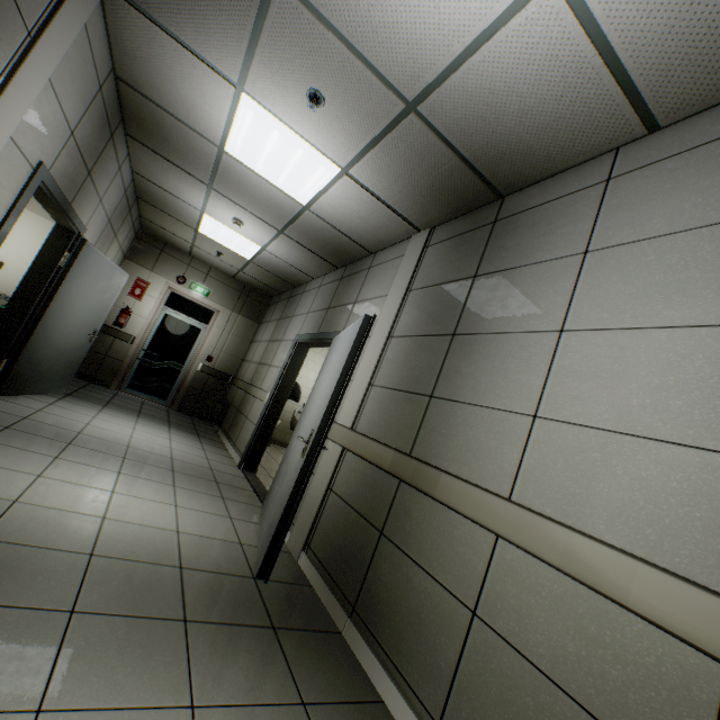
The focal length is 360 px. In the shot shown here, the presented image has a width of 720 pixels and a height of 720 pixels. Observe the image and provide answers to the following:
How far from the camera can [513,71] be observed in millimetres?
1938

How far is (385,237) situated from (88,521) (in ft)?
11.9

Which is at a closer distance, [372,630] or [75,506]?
[372,630]

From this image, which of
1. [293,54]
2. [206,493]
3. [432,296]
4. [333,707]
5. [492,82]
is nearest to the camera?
[333,707]

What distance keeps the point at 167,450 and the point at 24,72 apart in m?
3.91

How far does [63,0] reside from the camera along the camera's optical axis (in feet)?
7.13

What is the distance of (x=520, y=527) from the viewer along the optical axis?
1.63m

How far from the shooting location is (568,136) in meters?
2.16

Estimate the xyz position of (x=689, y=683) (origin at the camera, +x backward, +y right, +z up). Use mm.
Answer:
(-1078, 985, -969)

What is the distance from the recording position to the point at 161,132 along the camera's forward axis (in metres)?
3.81

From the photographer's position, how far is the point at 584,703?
1246mm

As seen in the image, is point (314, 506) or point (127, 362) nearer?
point (314, 506)

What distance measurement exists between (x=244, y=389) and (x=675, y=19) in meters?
6.84

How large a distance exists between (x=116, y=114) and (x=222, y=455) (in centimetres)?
451

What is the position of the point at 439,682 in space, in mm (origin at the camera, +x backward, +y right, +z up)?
(-1679, 370, -1503)

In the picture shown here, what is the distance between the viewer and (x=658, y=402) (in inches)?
56.6

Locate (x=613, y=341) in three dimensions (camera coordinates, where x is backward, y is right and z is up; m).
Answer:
(-1.68, 1.18, 0.09)

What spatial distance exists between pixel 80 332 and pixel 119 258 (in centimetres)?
257

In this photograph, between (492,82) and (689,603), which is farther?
(492,82)

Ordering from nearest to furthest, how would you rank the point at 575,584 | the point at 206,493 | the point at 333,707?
the point at 575,584
the point at 333,707
the point at 206,493

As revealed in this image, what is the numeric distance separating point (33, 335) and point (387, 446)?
433cm

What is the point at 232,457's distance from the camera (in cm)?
582

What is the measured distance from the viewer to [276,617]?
217 cm
